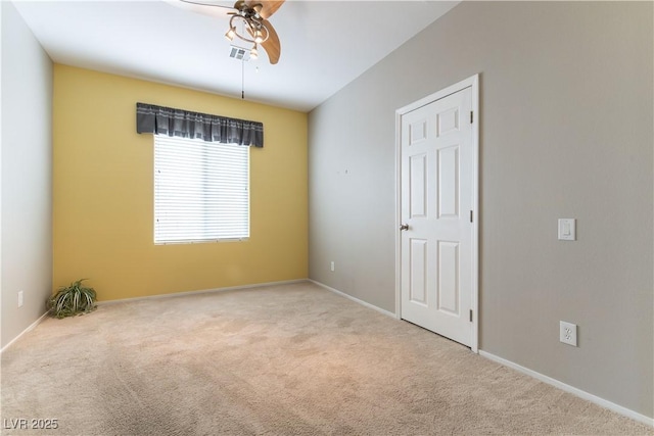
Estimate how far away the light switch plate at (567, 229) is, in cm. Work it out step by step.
Endpoints: (566, 218), (566, 240)
Real span ≈ 13.5 cm
Apparent span = 240 - 218 = 22 px
Focal length ≈ 310 px
Depth = focal length · real span / apparent span = 310 · 13.5 / 22 = 190.2 cm
